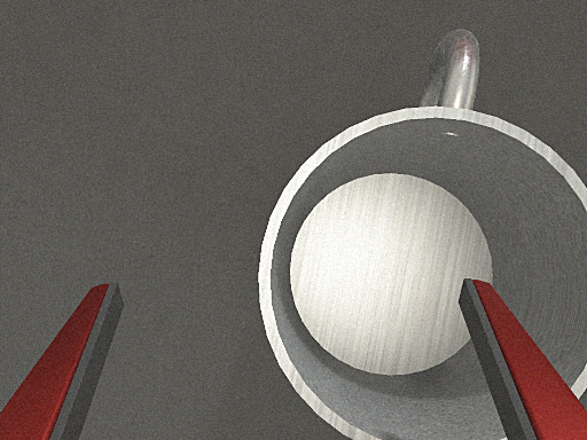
The hand is nearer to either the point at column 525, row 65 or the mug seen at column 415, row 258, and that one is the mug seen at column 415, row 258.
The separation between the fingertips and the point at column 12, row 158 measures 18.1 cm.
To grasp the point at column 399, row 28, the jaws have to slide right.
The approach depth from the fingertips to the point at column 399, row 28 is about 15.5 cm.
